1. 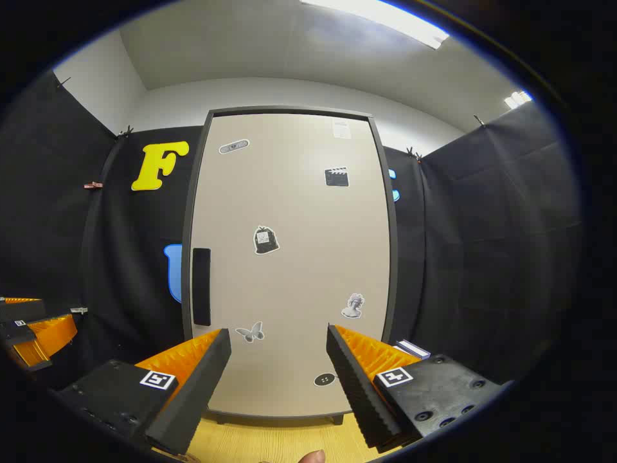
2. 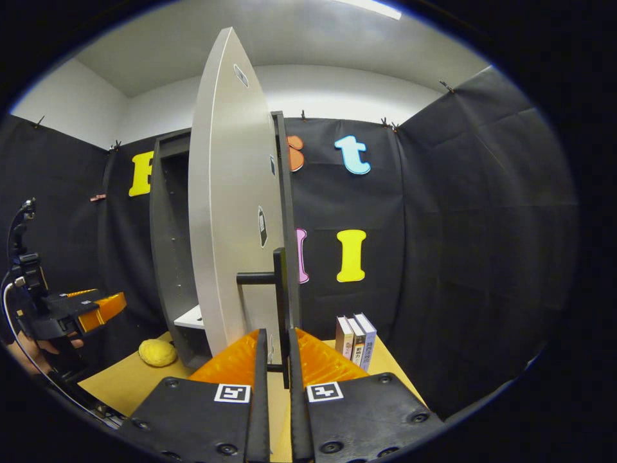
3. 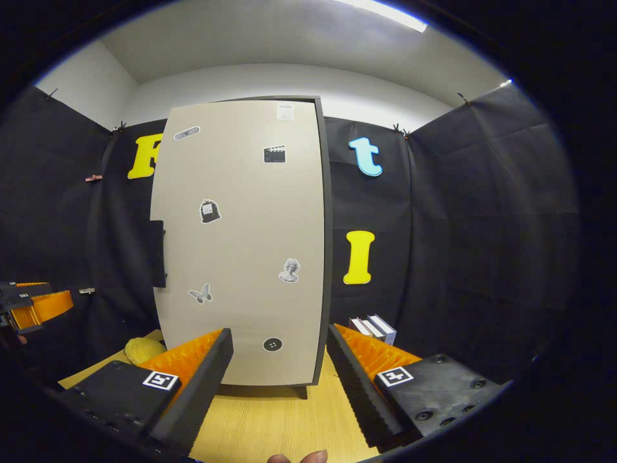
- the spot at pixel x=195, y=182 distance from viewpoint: 32.2 cm.
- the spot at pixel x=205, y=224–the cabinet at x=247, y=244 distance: 8.4 cm.
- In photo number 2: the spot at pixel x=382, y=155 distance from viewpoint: 112.3 cm.
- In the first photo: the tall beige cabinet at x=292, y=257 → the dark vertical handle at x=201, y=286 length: 16.8 cm.
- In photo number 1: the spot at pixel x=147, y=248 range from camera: 67.6 cm.
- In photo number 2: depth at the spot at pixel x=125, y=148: 68.1 cm.
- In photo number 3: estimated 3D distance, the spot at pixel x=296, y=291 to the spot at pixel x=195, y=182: 30.0 cm.
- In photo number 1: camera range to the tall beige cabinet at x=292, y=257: 33.4 cm.
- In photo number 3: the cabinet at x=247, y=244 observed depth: 35.0 cm.
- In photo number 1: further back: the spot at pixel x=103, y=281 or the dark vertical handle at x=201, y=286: The spot at pixel x=103, y=281.
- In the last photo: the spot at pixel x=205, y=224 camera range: 32.7 cm.
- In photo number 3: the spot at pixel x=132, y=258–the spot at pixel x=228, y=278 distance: 58.6 cm.
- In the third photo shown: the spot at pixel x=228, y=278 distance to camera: 33.6 cm.
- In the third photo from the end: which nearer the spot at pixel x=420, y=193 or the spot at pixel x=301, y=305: The spot at pixel x=301, y=305.
